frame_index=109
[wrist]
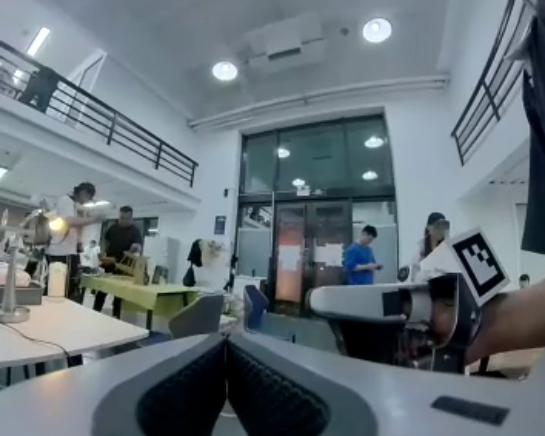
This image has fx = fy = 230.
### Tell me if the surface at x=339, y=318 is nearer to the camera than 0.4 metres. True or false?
true

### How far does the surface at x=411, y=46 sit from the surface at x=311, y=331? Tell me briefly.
The distance is about 5.66 metres.

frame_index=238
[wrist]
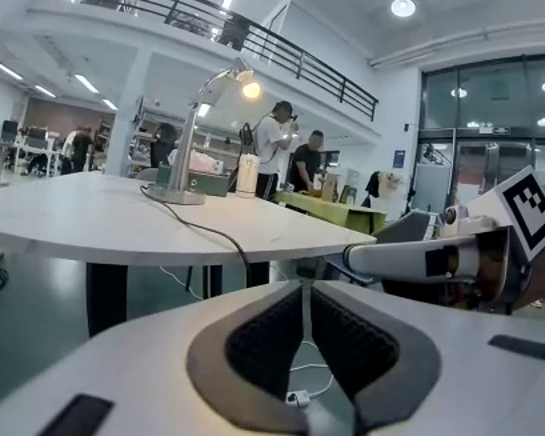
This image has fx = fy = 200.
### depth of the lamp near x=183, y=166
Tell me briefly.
0.49 metres or so.

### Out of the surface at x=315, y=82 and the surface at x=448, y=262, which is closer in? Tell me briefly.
That would be the surface at x=448, y=262.

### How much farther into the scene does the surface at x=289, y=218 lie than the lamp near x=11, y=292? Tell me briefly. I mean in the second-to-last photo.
The surface at x=289, y=218 is 4.76 metres farther back.

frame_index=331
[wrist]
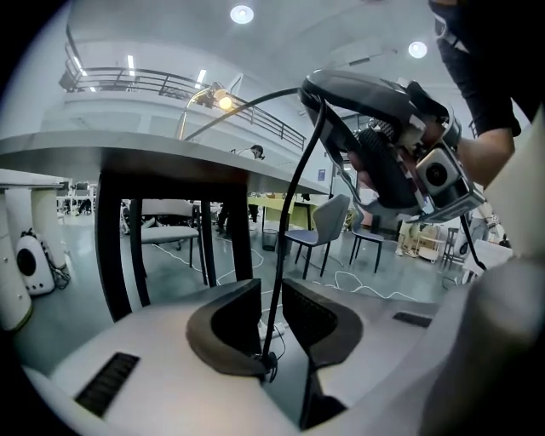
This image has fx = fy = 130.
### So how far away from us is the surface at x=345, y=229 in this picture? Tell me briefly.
Roughly 3.89 metres from the viewpoint.

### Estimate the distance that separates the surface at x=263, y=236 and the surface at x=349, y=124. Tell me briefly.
Somewhere around 5.23 metres.

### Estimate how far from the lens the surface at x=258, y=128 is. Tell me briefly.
3.22 metres or so.

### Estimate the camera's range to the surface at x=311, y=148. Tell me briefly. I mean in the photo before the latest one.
It's about 2.44 metres away.

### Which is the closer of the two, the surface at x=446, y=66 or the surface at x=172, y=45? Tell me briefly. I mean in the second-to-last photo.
The surface at x=172, y=45 is the nearer one.

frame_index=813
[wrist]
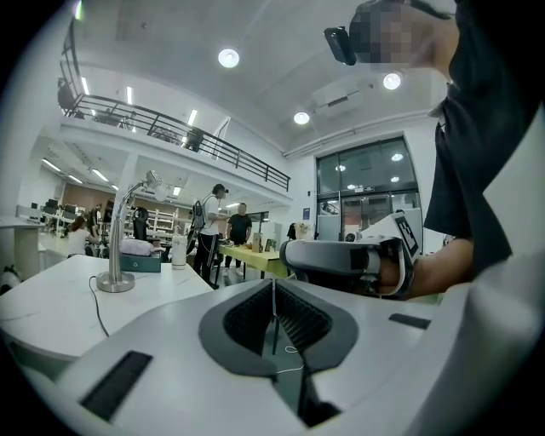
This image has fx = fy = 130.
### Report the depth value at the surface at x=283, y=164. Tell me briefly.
Roughly 5.43 metres.

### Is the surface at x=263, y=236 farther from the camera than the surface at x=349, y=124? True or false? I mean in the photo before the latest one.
false

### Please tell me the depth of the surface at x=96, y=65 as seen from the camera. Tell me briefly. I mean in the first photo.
The surface at x=96, y=65 sits about 3.35 metres away.

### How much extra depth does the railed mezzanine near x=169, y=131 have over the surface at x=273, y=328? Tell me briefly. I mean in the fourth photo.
The gap is 1.30 metres.

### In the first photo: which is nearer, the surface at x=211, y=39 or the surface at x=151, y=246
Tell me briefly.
Looks like the surface at x=211, y=39.

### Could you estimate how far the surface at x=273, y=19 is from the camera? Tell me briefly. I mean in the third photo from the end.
Close to 3.54 metres.

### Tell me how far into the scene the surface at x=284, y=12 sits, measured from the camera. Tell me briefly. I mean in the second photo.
Around 2.99 metres.

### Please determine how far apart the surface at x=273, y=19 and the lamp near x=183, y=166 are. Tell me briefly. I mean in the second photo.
Around 5.55 metres.

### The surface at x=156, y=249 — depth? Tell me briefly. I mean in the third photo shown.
The camera is 1.27 metres from the surface at x=156, y=249.

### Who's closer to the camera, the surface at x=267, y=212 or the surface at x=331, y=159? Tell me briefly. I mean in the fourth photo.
Going with the surface at x=331, y=159.

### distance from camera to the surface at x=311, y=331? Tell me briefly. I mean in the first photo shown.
It's 3.57 metres away.

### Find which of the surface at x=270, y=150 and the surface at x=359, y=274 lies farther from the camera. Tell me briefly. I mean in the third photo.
The surface at x=270, y=150 is the farther one.

